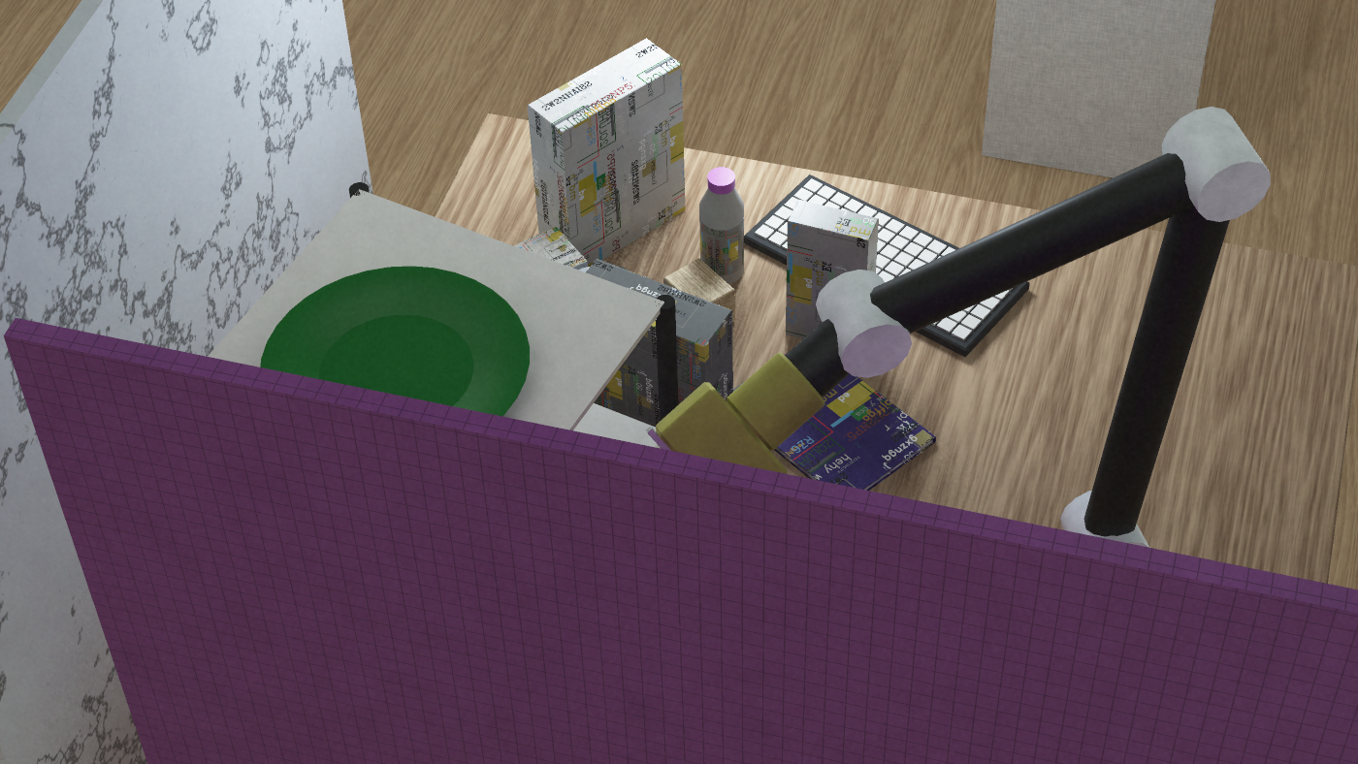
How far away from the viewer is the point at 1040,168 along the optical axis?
155.22 inches

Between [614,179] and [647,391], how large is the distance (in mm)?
318

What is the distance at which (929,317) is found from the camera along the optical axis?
202.0 centimetres

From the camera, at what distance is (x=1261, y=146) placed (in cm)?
396.6

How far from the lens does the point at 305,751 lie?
2154 mm

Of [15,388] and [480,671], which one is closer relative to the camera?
[480,671]

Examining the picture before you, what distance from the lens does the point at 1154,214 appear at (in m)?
1.939

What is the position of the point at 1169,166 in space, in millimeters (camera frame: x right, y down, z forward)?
(399, -176, 1927)

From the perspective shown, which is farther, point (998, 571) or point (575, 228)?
point (575, 228)

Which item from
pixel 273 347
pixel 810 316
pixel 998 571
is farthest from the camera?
pixel 810 316

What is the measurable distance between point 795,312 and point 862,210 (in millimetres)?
202

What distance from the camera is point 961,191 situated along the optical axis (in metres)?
3.908

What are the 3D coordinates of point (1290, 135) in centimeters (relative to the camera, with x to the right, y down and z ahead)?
(103.0, -41.6, 398.4)

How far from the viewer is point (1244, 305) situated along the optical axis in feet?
8.595

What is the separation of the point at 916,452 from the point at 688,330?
1.024 ft

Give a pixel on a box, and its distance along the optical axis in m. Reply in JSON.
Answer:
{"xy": [610, 151], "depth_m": 2.585}

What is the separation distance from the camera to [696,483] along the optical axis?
1.711m

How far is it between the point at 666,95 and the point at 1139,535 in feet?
2.405
